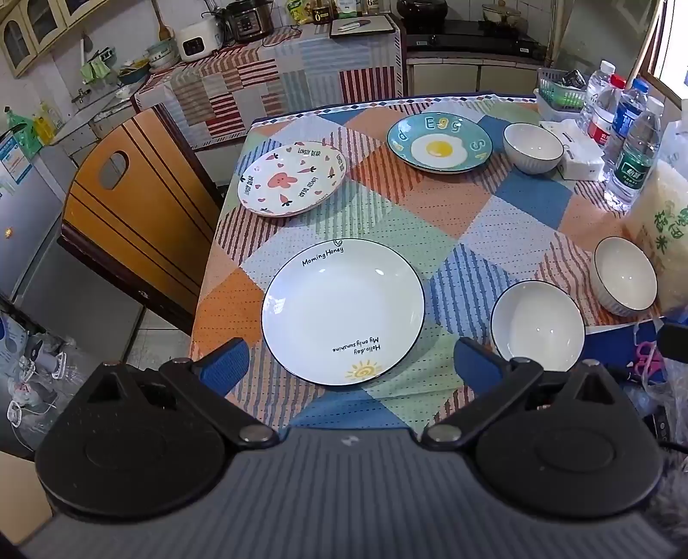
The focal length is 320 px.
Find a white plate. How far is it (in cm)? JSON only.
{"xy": [345, 307], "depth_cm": 40.8}
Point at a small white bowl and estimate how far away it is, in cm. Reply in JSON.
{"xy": [536, 323], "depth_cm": 34.2}
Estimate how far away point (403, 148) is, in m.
0.568
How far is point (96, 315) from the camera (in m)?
1.170
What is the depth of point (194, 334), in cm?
42.4
